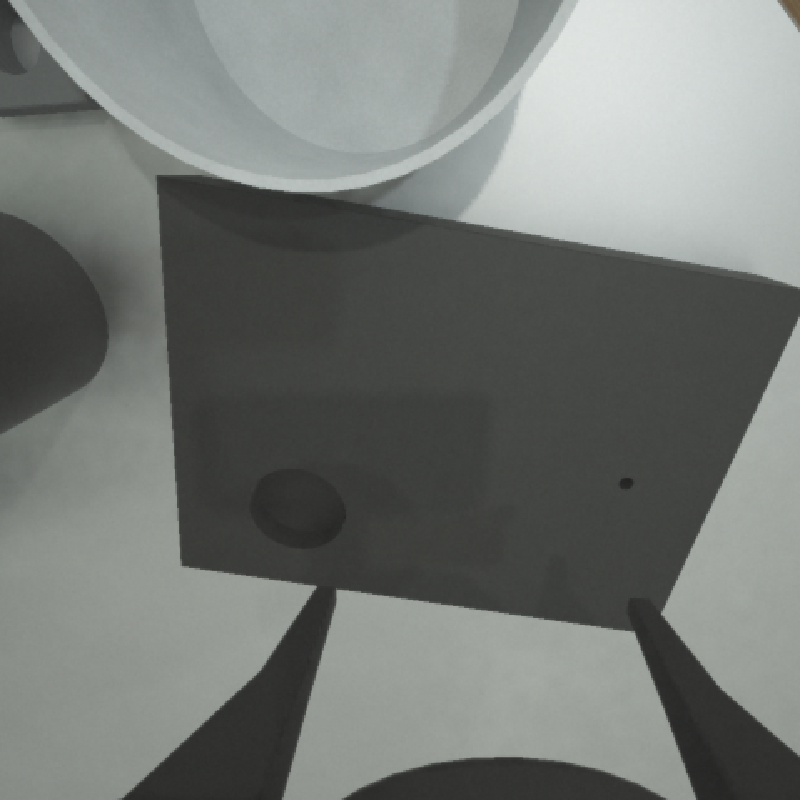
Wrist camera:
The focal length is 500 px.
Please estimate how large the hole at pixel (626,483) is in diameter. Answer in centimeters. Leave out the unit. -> 0.6
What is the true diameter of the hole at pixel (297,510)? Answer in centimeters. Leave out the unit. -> 4.0
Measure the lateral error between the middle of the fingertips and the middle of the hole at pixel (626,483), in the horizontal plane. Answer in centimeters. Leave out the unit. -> 6.0
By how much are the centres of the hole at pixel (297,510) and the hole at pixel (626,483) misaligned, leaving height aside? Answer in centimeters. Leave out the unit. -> 13.2
